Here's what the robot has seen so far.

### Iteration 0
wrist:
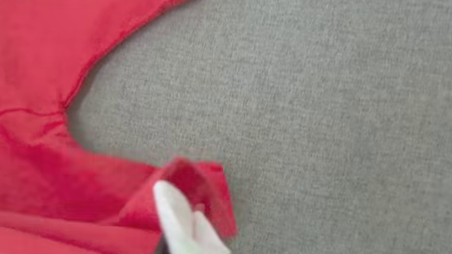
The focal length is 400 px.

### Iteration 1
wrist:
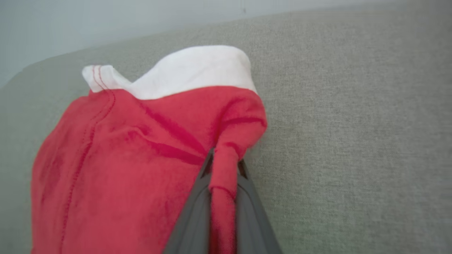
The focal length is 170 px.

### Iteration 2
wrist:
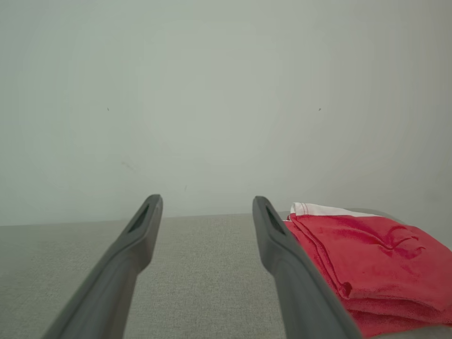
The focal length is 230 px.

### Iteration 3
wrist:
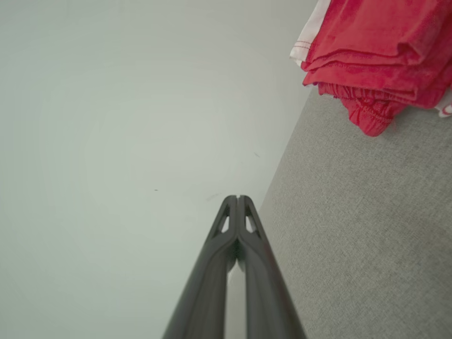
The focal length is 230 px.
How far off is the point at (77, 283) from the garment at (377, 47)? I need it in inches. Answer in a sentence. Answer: A straight line from the garment at (377, 47) to the point at (77, 283) would be 31.6 inches long.
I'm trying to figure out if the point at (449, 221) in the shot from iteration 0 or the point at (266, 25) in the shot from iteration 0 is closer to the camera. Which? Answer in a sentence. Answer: Of the point at (449, 221) in the shot from iteration 0 and the point at (266, 25) in the shot from iteration 0, the camera is closer to the point at (449, 221) in the shot from iteration 0.
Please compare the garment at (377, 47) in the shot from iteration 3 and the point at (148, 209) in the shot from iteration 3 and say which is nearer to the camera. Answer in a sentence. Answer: In the depth comparison of the garment at (377, 47) in the shot from iteration 3 and the point at (148, 209) in the shot from iteration 3, the closer one is the garment at (377, 47) in the shot from iteration 3.
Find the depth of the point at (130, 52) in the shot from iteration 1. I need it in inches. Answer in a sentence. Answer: The distance from the camera to the point at (130, 52) in the shot from iteration 1 is 9.6 inches.
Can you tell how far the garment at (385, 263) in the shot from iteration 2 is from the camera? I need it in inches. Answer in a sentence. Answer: The camera is separated from the garment at (385, 263) in the shot from iteration 2 by 9.9 inches.
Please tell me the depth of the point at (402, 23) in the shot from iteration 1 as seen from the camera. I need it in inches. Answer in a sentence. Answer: The point at (402, 23) in the shot from iteration 1 is at a depth of 6.2 inches.
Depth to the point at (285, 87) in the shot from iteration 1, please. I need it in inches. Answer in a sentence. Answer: The point at (285, 87) in the shot from iteration 1 lies at roughly 5.9 inches from the camera.
